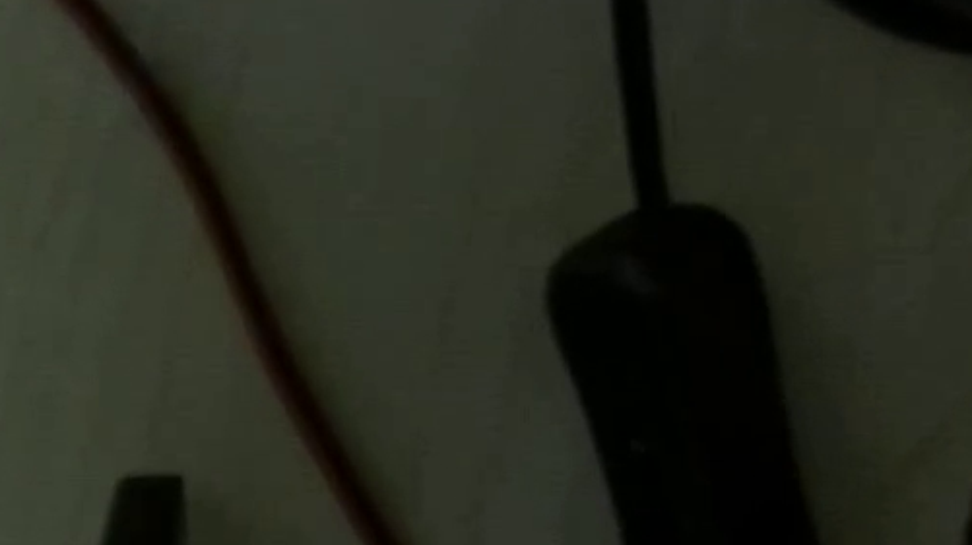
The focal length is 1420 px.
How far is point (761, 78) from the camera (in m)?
0.16
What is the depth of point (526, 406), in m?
0.16
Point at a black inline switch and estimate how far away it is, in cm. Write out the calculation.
Pixel: (656, 289)
Edges: (613, 501), (792, 450)
Size in pixels = √((792 - 613)² + (501 - 450)²) = 186 px
Actual size ≈ 2.0 cm
Depth = focal length · actual size / size in pixels = 1420 · 2.0 / 186 = 15.3 cm
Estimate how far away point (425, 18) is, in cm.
15.3
